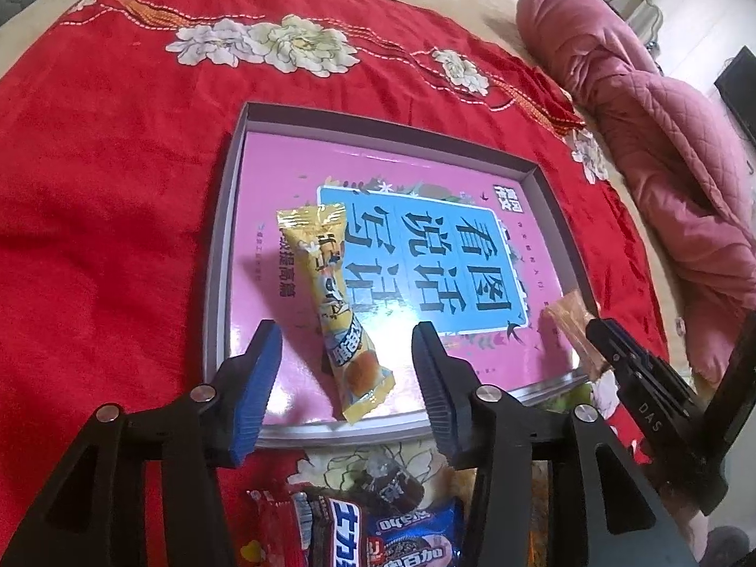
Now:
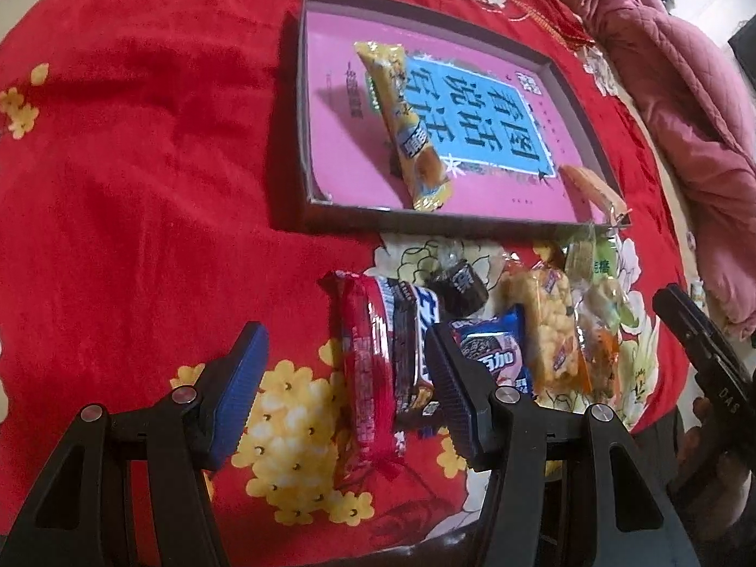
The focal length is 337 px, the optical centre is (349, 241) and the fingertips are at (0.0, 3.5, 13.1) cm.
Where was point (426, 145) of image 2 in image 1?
[358, 352]
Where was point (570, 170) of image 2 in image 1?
[547, 308]
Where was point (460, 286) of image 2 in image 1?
[387, 498]
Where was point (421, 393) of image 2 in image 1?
out of view
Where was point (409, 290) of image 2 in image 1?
[328, 509]
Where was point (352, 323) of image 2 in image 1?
[266, 541]
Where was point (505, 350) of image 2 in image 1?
[434, 547]
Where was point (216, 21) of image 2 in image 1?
[139, 156]
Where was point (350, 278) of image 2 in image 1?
[264, 502]
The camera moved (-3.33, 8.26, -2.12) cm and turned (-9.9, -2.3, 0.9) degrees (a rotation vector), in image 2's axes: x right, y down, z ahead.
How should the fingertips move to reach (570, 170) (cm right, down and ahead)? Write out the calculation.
Match in image 1: (547, 308)
Lens distortion: too large to triangulate
Estimated depth ≈ 25.6 cm
Right of the camera ≈ 20.3 cm
Down from the camera ≈ -6.6 cm
From the fingertips = (right, down, depth) − fingertips = (20.3, -6.6, 25.6) − (0.0, 3.5, 13.1) = (20.3, -10.1, 12.5) cm
Would the fingertips close on that exact spot? no
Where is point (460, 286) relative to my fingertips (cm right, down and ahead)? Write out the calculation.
Match in image 1: (387, 498)
Lens distortion: too large to triangulate
Estimated depth ≈ 17.8 cm
Right of the camera ≈ 6.1 cm
Down from the camera ≈ 2.5 cm
From the fingertips = (right, down, depth) − fingertips = (6.1, 2.5, 17.8) − (0.0, 3.5, 13.1) = (6.1, -1.0, 4.7) cm
Would the fingertips close on that exact spot? no
